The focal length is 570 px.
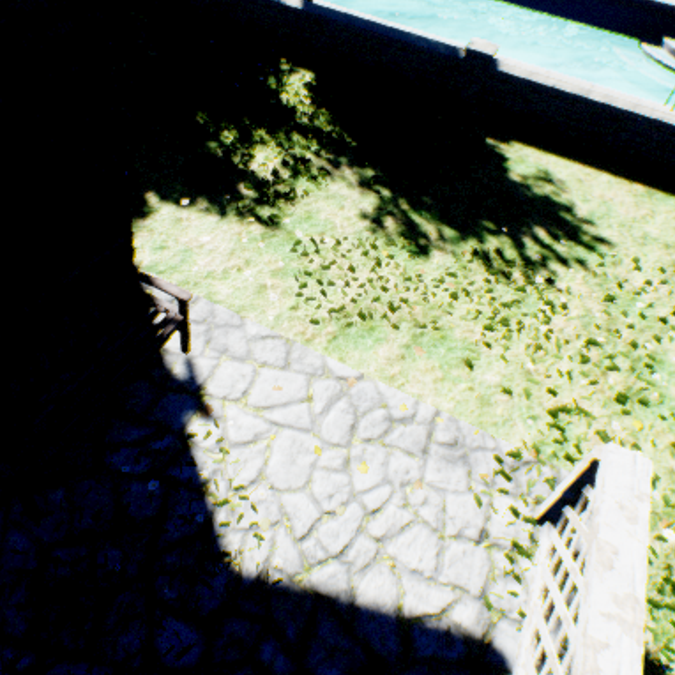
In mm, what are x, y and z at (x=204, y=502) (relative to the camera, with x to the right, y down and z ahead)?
(-982, 1183, 4209)

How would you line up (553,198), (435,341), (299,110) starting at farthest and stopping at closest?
(299,110)
(553,198)
(435,341)

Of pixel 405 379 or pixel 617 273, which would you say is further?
pixel 617 273

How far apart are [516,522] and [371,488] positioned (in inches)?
44.4

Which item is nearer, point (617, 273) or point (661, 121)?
point (617, 273)

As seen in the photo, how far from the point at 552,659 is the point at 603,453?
124cm

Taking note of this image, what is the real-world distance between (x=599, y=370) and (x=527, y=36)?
15.1 metres

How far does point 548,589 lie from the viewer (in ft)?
13.9

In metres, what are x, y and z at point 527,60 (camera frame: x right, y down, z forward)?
(5.35, -7.87, 15.60)

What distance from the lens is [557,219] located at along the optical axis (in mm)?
7345

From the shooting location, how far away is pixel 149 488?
4.17 metres

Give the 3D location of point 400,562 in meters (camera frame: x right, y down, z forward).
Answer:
(0.43, 1.56, 4.18)

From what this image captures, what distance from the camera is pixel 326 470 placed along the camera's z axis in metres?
4.53

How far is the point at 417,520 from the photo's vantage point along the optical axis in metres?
4.41

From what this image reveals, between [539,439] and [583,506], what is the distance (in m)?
0.95

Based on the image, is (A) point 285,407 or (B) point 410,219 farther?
(B) point 410,219

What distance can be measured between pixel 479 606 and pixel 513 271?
3682 millimetres

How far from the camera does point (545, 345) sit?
229 inches

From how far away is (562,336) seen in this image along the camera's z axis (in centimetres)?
595

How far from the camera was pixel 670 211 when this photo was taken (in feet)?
26.0

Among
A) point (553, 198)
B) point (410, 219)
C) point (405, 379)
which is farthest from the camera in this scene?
point (553, 198)

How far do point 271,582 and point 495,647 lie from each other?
152 cm

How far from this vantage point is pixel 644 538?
339 cm
